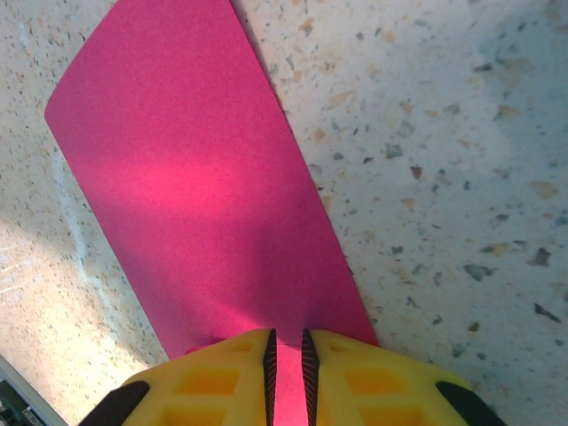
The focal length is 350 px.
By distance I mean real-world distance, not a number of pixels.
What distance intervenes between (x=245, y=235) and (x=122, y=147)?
5.7 centimetres

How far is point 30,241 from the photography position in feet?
0.664

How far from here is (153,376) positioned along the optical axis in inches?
2.52

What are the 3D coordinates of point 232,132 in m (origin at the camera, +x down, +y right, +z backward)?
(-0.021, -0.013, -0.085)

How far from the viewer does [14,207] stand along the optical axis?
7.82 inches

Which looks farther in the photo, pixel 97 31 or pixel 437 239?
pixel 97 31

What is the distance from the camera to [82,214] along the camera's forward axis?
5.89 inches

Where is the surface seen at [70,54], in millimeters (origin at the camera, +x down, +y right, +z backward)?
(-55, -73, -117)

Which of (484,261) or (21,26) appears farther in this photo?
(21,26)

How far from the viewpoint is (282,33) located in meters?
0.070

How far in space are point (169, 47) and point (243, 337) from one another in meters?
0.075

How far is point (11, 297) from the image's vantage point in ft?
0.887

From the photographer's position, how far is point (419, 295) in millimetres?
71

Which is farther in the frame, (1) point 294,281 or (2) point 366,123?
(1) point 294,281

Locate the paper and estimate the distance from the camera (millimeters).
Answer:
(205, 196), 98 millimeters

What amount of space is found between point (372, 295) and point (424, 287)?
12mm

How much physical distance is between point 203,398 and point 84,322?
169 mm

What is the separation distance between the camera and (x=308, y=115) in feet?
0.238
